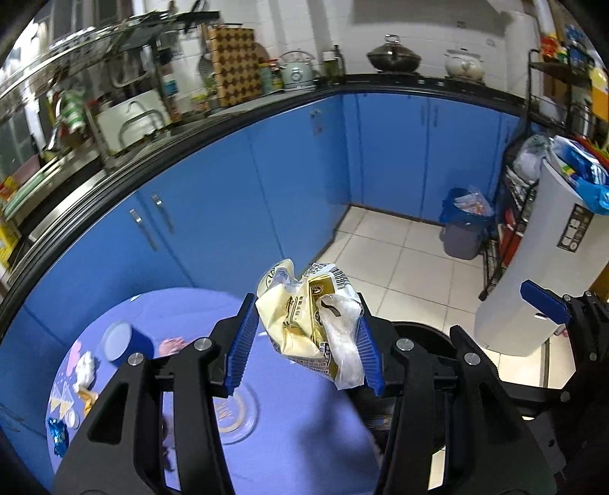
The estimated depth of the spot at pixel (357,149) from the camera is 48.2 inches.
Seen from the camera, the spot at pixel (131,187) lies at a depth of 15.1 inches.
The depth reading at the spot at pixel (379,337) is 3.1 inches.
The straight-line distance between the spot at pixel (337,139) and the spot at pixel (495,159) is 32.7 inches.
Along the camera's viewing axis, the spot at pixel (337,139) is 43.5 inches out.
